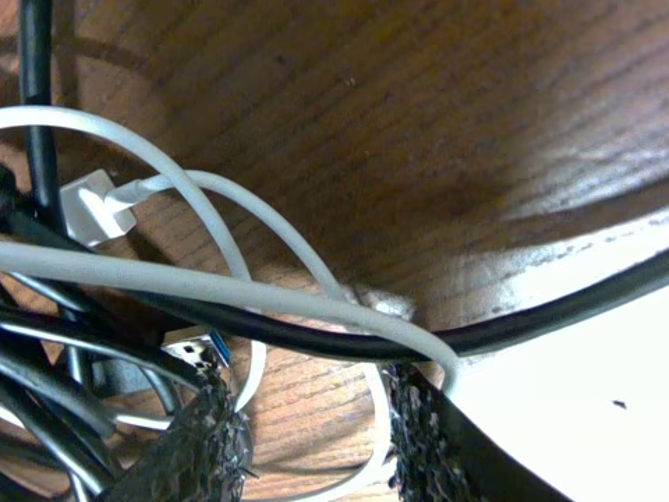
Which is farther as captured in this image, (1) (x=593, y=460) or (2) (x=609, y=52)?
(1) (x=593, y=460)

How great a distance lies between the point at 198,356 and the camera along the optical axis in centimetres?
10.5

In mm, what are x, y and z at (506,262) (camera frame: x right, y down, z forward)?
(31, 2, 83)

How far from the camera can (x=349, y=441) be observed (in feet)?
0.39

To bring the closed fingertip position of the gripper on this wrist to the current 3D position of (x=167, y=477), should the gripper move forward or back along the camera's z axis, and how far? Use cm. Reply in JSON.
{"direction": "back", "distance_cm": 3.4}

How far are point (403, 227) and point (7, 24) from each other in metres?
0.08

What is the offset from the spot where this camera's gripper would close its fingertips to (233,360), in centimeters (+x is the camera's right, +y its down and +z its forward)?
(-1.8, -0.8, 1.5)

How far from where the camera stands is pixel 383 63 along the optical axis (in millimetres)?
70

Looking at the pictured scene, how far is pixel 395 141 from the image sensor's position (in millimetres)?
76

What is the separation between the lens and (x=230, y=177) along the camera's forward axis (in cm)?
8.6

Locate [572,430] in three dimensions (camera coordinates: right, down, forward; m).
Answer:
(0.051, 0.038, 0.100)

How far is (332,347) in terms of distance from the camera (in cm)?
7.9

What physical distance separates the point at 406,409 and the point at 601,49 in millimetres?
64

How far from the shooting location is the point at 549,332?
8.3cm

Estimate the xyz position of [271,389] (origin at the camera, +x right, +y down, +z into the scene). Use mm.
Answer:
(-16, 35, 113)

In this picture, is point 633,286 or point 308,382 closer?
point 633,286

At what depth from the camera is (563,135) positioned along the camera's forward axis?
71 millimetres

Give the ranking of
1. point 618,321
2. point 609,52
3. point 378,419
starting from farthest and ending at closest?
point 378,419 > point 618,321 > point 609,52

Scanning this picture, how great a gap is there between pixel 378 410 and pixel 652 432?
0.06m

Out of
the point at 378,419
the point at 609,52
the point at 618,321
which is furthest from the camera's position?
the point at 378,419

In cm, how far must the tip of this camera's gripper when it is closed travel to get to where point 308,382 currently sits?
1.5

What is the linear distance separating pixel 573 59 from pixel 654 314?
47 millimetres

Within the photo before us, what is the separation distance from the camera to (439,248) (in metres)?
0.09

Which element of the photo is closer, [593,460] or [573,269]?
[573,269]

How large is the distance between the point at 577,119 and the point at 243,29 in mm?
53

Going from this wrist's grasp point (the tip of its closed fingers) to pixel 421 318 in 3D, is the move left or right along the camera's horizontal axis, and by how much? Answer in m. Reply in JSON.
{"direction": "right", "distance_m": 0.025}

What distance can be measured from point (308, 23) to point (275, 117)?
1.6 cm
